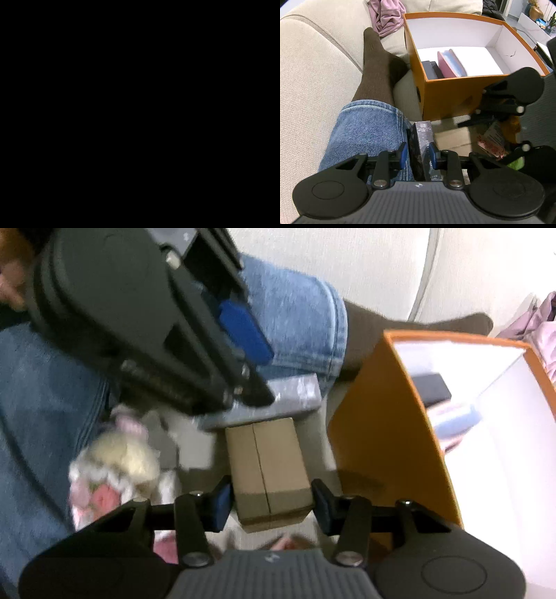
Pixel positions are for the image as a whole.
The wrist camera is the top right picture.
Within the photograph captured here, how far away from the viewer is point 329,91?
17.6 centimetres

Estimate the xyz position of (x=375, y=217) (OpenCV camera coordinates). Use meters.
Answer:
(-0.017, 0.041, 0.037)

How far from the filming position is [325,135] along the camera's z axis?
152 millimetres

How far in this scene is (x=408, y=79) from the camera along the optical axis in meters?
0.286

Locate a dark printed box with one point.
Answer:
(421,136)

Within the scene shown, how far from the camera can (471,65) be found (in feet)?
0.939

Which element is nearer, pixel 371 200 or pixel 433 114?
pixel 371 200

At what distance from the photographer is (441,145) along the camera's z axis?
0.686 ft

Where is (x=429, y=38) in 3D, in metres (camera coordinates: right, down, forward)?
(0.026, -0.191, 0.282)

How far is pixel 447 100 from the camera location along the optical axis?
17.0 centimetres

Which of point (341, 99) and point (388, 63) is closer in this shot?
point (341, 99)

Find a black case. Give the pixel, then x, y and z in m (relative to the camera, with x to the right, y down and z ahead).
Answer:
(432,69), at (0.020, -0.069, 0.186)

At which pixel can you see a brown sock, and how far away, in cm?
(376,69), 25.5 cm

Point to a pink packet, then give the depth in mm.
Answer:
(490,146), 199 mm

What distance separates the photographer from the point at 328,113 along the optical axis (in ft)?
0.542

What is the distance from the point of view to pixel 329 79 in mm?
179

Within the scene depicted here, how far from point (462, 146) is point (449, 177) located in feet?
0.503

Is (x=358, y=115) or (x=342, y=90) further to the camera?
(x=342, y=90)

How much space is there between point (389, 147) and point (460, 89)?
107 mm

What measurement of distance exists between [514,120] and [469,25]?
257 millimetres

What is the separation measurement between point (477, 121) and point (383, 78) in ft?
0.633

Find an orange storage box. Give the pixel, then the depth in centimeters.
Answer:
(452, 96), 16.2 centimeters

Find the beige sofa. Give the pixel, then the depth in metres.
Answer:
(314,69), 0.151 metres
